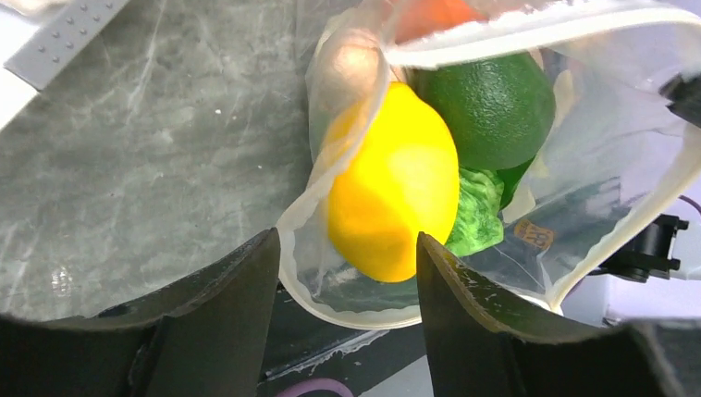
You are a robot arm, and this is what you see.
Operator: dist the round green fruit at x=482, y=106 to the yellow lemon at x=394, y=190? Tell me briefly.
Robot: Around 2.5 inches.
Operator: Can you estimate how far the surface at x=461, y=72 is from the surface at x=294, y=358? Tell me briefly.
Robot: It's about 9.3 inches.
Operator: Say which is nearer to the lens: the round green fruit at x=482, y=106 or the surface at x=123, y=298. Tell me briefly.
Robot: Going with the round green fruit at x=482, y=106.
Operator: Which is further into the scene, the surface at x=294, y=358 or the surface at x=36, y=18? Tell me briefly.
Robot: I think the surface at x=294, y=358.
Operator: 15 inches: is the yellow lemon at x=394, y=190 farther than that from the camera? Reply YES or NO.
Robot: NO
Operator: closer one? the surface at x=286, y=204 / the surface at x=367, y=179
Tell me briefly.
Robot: The surface at x=367, y=179, I think.
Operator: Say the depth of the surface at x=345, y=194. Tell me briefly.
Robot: Estimated at 6.4 inches.
